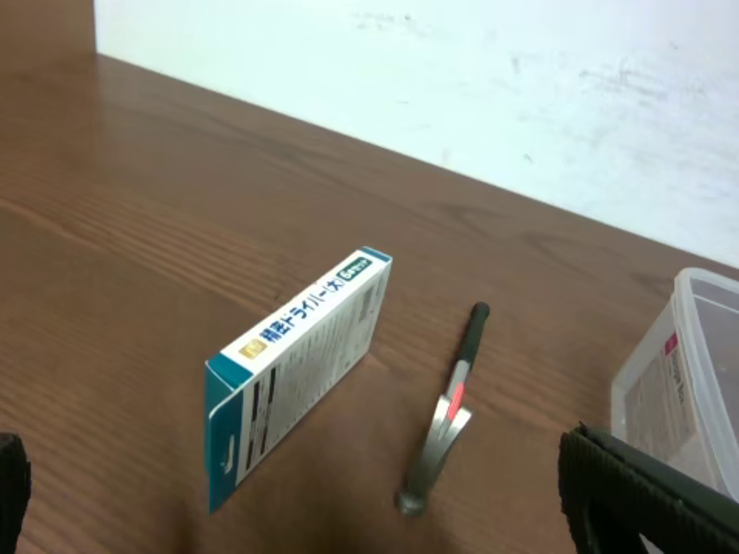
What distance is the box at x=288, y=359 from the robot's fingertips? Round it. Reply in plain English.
The straight-line distance between the gripper tips and the box at x=288, y=359 is 13 cm.

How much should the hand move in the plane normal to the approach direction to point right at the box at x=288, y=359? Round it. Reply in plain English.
The in-plane displacement from the gripper axis to the box at x=288, y=359 amounts to 1 cm to the left and 6 cm down.

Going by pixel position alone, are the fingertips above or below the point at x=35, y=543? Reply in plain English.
The fingertips appear above the point at x=35, y=543 in the photo.

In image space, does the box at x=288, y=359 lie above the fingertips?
Yes.

